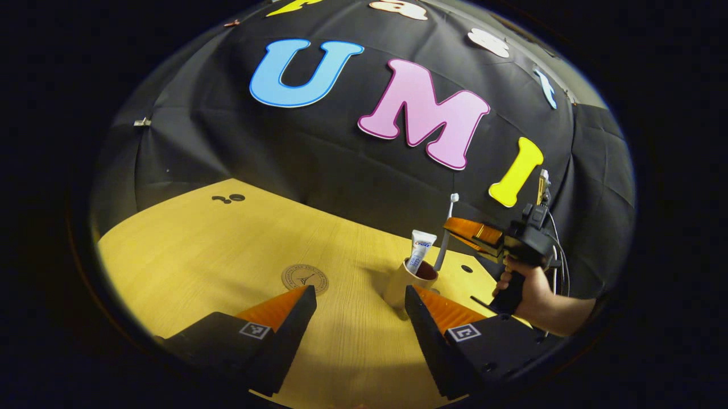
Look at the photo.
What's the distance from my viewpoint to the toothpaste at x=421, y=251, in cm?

31.1 cm

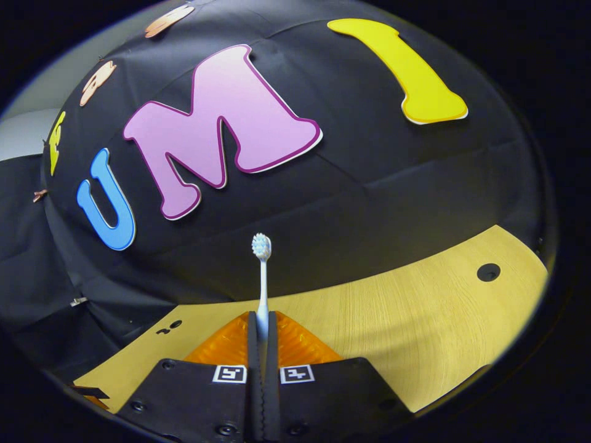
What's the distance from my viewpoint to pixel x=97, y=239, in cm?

43.8 cm

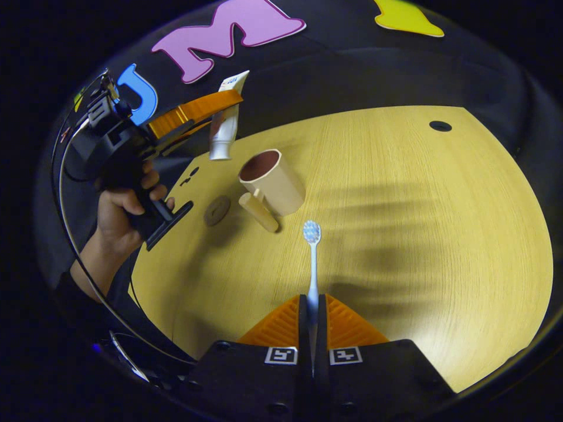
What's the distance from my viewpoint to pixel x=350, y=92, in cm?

37.2 cm

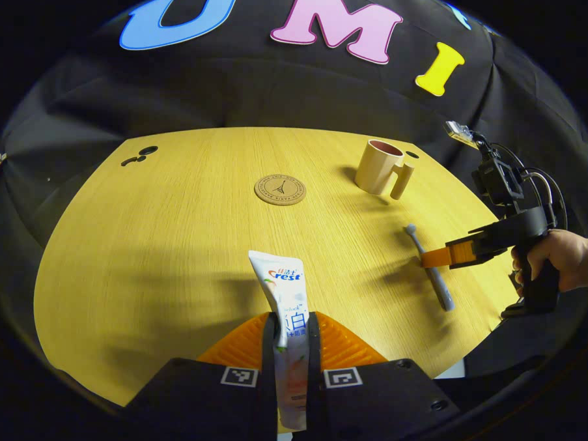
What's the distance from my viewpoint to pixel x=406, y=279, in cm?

26.4 cm

